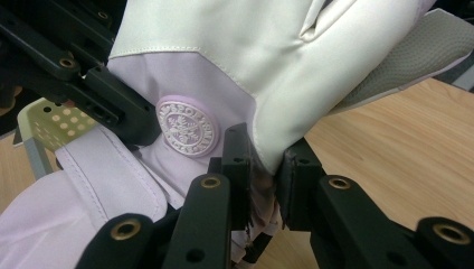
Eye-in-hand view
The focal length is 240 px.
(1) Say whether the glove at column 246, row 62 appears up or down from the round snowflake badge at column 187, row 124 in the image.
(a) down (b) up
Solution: (b) up
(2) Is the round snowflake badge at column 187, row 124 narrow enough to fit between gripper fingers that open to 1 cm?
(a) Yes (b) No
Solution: (b) No
